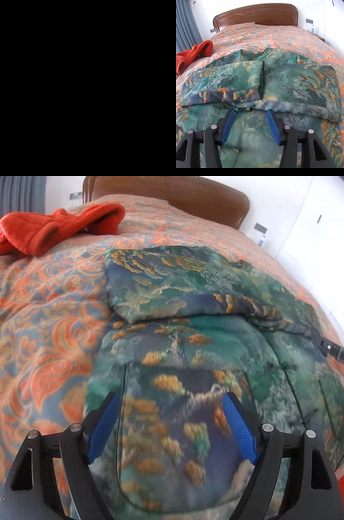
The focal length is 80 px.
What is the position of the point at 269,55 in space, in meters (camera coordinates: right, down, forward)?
(0.041, -0.117, 0.329)

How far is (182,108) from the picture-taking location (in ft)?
0.645

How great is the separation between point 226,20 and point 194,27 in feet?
3.447

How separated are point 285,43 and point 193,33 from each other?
242.8 centimetres

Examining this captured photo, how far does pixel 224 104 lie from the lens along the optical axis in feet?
0.656

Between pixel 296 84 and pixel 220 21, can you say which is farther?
pixel 220 21

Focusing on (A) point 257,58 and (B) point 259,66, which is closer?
(B) point 259,66

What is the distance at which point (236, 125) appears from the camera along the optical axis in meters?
0.155

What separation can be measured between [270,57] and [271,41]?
210 millimetres

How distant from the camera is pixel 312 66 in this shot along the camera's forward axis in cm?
23.5

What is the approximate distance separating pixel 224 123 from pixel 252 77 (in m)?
0.162

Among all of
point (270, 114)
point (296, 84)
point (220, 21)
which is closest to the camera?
point (270, 114)

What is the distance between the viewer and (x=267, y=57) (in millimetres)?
323

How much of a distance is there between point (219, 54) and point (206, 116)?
0.429 meters

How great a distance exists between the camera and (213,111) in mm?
179

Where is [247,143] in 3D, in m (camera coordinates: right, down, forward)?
(-0.020, 0.110, 0.123)

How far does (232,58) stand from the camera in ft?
1.166

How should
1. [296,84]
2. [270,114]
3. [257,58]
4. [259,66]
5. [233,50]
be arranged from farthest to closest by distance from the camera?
[233,50] → [257,58] → [259,66] → [296,84] → [270,114]

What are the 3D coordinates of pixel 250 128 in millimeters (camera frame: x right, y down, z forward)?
(-16, 87, 148)

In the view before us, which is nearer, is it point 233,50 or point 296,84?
point 296,84

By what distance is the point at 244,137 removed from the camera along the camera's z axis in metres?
0.133

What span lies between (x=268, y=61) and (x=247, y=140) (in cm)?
26.2

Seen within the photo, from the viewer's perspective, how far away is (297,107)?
0.154 metres
